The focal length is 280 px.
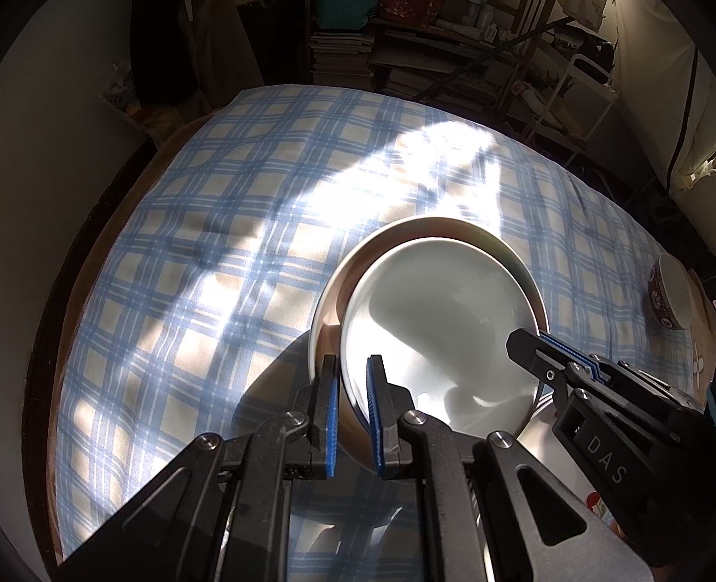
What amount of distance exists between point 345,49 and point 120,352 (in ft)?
3.008

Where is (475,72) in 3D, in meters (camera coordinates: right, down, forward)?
(0.405, -0.744, 0.679)

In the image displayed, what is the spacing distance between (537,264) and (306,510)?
0.268 meters

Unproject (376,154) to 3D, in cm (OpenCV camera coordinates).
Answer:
(1.8, -13.5, 25.6)

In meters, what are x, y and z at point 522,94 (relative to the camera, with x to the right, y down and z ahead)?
(0.498, -0.589, 0.581)

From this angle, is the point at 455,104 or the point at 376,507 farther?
the point at 455,104

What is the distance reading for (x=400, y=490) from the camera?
15.0 cm

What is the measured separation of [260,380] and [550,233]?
0.291 metres

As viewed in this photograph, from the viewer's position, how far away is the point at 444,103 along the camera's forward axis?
0.788 metres

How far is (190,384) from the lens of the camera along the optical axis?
0.161 meters

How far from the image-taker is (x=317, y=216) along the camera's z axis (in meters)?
0.217

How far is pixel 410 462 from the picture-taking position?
6.5cm

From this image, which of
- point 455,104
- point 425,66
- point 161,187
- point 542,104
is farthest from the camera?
point 455,104

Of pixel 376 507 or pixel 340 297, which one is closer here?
pixel 340 297

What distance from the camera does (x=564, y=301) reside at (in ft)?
0.675

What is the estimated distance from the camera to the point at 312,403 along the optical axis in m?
0.088

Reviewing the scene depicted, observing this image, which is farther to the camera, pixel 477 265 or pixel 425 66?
pixel 425 66

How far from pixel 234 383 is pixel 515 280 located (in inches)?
7.12

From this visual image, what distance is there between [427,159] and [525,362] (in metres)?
0.219

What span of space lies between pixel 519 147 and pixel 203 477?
44.1 cm

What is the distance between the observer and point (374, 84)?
75.3cm

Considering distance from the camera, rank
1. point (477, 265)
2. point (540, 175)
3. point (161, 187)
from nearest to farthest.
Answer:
1. point (477, 265)
2. point (161, 187)
3. point (540, 175)

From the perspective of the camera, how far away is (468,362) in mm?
151
